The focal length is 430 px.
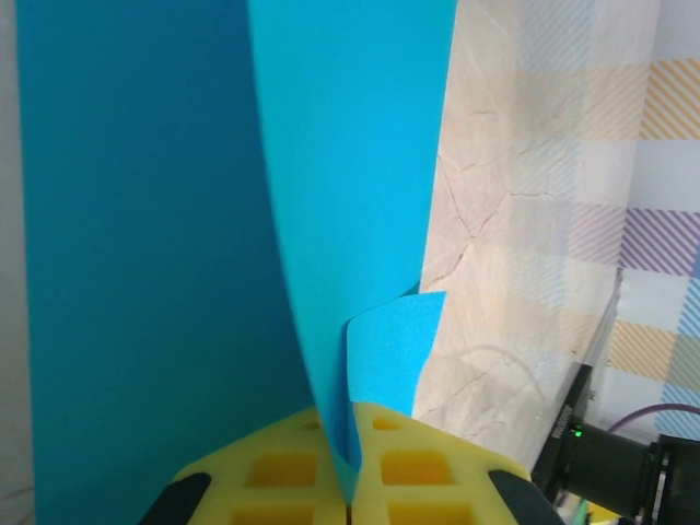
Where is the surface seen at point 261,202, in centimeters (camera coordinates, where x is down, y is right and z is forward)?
(-1.1, -1.4, 7.4)

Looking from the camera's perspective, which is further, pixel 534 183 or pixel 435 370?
pixel 534 183

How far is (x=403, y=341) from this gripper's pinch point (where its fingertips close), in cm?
3.4

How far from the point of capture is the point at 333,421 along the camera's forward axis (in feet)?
0.26

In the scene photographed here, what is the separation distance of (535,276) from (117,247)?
8.82 inches

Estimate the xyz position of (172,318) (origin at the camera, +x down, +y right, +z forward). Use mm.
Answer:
(9, -27, 67)

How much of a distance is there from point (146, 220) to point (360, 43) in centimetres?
5.6

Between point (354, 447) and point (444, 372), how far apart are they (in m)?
0.10

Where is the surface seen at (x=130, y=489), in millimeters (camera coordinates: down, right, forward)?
(35, -33, 67)

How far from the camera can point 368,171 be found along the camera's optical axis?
9.6 cm

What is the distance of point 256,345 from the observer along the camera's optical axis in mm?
80

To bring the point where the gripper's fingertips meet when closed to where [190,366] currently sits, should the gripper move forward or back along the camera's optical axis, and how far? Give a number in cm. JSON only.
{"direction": "back", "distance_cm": 2.2}

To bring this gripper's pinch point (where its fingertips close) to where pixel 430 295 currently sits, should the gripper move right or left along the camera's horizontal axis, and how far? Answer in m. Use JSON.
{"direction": "right", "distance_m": 0.026}

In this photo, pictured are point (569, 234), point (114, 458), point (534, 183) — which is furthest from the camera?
point (569, 234)

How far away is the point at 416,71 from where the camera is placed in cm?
10.6

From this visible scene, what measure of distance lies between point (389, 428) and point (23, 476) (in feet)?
0.18

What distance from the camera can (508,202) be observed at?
0.593ft

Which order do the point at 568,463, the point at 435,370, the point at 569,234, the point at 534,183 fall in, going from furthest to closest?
the point at 568,463 > the point at 569,234 > the point at 534,183 > the point at 435,370

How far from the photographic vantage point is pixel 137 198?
59 millimetres

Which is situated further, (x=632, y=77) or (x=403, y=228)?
(x=632, y=77)

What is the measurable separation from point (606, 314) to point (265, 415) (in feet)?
1.86

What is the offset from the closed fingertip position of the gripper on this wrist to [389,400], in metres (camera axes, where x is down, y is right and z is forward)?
(0.002, 0.012, 0.024)

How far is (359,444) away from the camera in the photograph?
7.0 cm

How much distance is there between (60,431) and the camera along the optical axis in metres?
0.06

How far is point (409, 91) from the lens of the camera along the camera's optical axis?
0.343ft

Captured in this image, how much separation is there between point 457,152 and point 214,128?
91 millimetres
